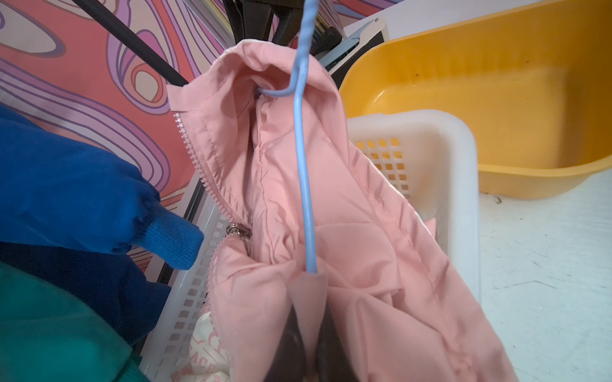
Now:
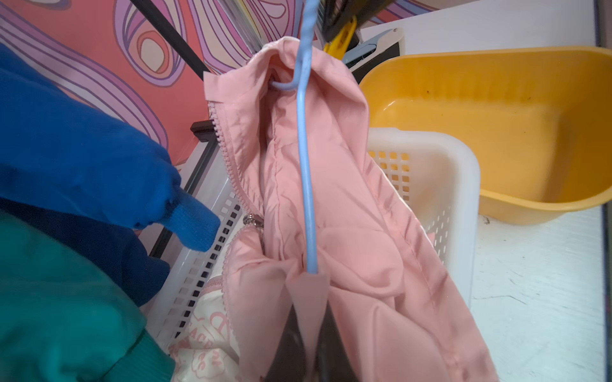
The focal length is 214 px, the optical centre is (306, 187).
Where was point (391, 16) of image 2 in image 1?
[371, 8]
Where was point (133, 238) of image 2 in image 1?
[129, 266]
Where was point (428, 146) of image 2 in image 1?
[416, 126]
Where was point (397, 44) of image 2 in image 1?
[380, 33]
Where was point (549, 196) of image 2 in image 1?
[566, 160]
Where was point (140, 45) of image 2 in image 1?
[134, 78]
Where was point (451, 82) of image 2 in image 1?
[439, 60]
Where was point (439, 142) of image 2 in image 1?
[427, 119]
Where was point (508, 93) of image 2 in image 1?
[503, 60]
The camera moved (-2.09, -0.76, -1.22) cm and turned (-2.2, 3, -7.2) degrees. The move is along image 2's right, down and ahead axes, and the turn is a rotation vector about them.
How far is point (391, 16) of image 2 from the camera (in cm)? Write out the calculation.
In image 1: (371, 8)
Lens distortion: small, but non-square pixels can throw off triangulation
Depth by eye ≈ 47.8 cm
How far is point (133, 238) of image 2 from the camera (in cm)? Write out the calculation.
In image 1: (129, 266)
Lens distortion: small
With the camera's turn undone = (129, 266) rotated by (2.2, -3, 7.2) degrees = (103, 236)
Shift in x = 103 - 133 = -30 px
Pixels from centre = 103 - 306 = -203 px
Depth = (focal length · move right - pixels from centre · move ahead) / shift = (214 · (-2.09) - (-203) · (-1.22)) / (-30) = (-447.26 - 247.66) / (-30) = -694.92 / (-30) = 23.2 cm
